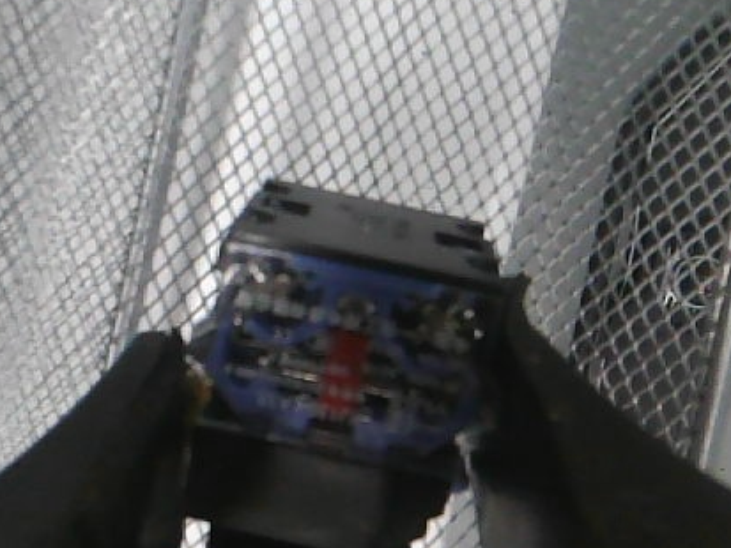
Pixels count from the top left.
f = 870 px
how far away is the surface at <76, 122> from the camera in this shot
23.3cm.

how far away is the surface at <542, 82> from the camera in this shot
23.3cm.

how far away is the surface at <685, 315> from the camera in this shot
23.4cm.

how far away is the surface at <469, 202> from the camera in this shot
23.7cm.

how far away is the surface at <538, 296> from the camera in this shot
24.0cm.

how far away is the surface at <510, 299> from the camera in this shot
11.2cm.

